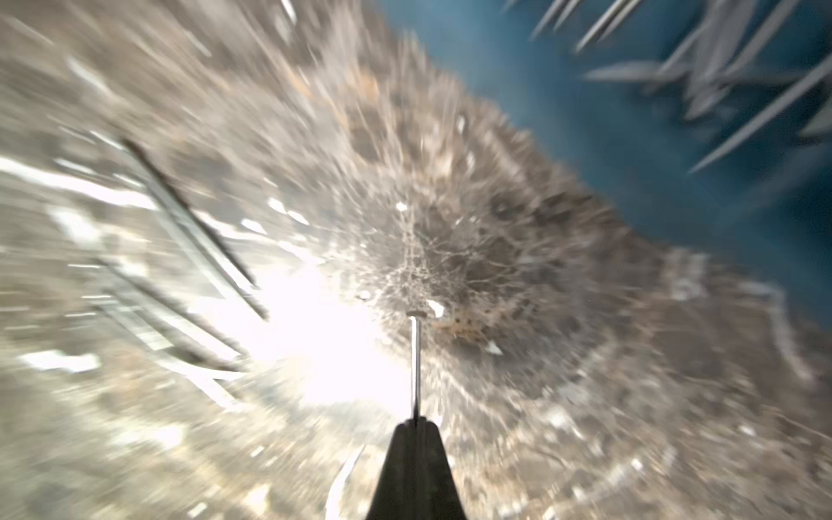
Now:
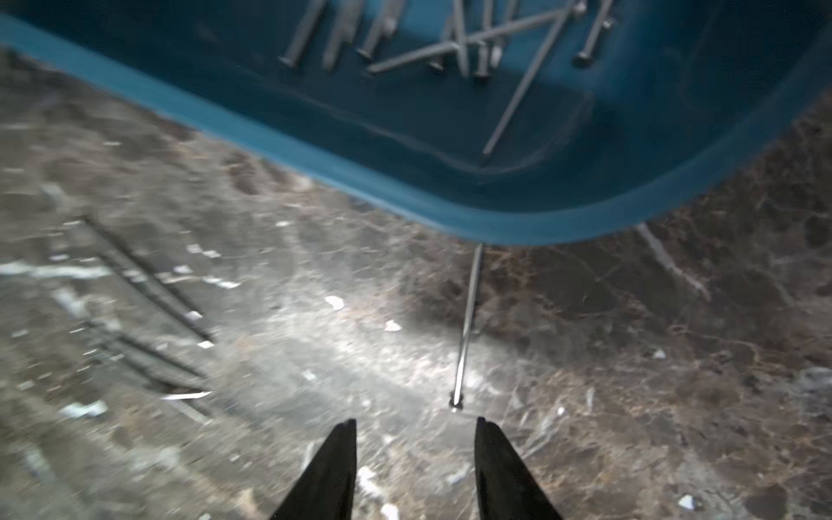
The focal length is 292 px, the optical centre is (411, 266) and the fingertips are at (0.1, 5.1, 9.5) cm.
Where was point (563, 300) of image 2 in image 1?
[678, 361]
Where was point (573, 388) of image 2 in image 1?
[657, 445]
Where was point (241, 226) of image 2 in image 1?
[347, 195]
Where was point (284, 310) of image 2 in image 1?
[372, 303]
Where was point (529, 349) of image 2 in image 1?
[627, 400]
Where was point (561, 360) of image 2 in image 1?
[655, 417]
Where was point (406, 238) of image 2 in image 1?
[540, 260]
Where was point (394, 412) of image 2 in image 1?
[464, 434]
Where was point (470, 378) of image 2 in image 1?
[557, 418]
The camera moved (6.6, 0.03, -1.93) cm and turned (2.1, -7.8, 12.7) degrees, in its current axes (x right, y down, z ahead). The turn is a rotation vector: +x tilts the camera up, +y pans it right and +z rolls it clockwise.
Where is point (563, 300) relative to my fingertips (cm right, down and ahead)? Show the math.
Same point in image 1: (678, 361)
Lens distortion: small
Without the rotation = (678, 361) rotated by (-2.1, 7.8, -12.7) degrees = (785, 312)
Disparity in x = 785 - 563 = 222 px
Pixels from centre = 785 - 411 = 374 px
Depth = (focal length * move right - pixels from centre * move ahead) / disparity = (292 * 6.6 - 374 * (-1.93)) / 222 = (1927.2 - (-721.82)) / 222 = 2649.02 / 222 = 11.9 cm
Right of the camera = (x - centre x) * depth / focal length = (563 - 411) * 11.9 / 292 = 6.2 cm
Down from the camera = (y - centre y) * depth / focal length = (300 - 266) * 11.9 / 292 = 1.4 cm
From the fingertips = (right, down, depth) - fingertips = (6.2, 1.4, 11.9) - (0.1, 5.1, 9.5) = (6.1, -3.7, 2.4) cm
Is that point where the fingertips would close? no
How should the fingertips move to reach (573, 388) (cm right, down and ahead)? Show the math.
Same point in image 1: (657, 445)
Lens distortion: small
Without the rotation = (657, 445) rotated by (-2.1, 7.8, -12.7) degrees = (784, 415)
Disparity in x = 784 - 573 = 211 px
Pixels from centre = 784 - 411 = 373 px
Depth = (focal length * move right - pixels from centre * move ahead) / disparity = (292 * 6.6 - 373 * (-1.93)) / 211 = (1927.2 - (-719.89)) / 211 = 2647.09 / 211 = 12.5 cm
Right of the camera: about 6.9 cm
Down from the camera: about 4.9 cm
From the fingertips = (right, down, depth) - fingertips = (6.9, 4.9, 12.5) - (0.1, 5.1, 9.5) = (6.8, -0.2, 3.0) cm
Is that point where the fingertips would close? no
